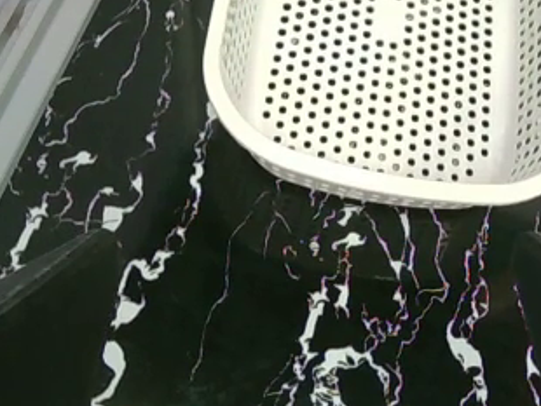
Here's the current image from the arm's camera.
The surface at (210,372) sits 42.5cm from the camera.
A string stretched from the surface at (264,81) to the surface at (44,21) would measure 17.4cm.
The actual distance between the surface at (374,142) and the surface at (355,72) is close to 5.8cm.
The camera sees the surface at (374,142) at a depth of 48.0cm.
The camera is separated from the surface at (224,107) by 39.1cm.
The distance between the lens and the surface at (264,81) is 49.2cm.
